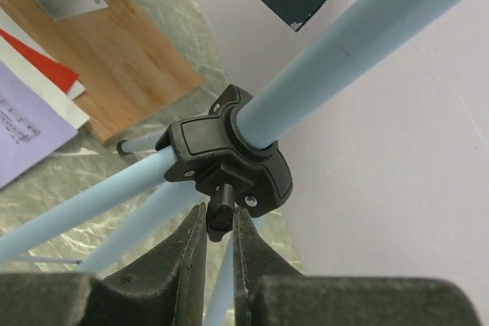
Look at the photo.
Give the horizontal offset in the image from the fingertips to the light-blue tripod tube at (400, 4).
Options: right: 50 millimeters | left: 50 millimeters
right: 50 millimeters
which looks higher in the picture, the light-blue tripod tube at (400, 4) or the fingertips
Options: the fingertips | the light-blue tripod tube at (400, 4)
the light-blue tripod tube at (400, 4)
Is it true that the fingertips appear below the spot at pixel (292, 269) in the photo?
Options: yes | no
no
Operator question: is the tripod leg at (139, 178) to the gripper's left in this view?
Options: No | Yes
Yes
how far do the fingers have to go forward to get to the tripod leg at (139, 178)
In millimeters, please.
12 millimeters
